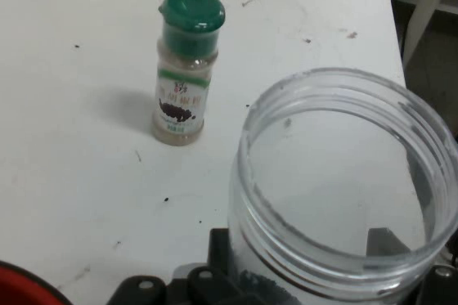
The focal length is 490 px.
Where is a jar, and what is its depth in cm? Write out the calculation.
Pixel: (186, 45)
Endpoints: (158, 70), (211, 73)
Size in the image = sqrt((211 - 158)^2 + (73 - 70)^2) = 53 px
True size: about 3.3 cm
Depth = focal length * true size / size in the image = 490 * 3.3 / 53 = 30.5 cm
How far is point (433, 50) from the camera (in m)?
1.375
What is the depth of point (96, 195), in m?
0.324
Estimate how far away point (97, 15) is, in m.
0.427
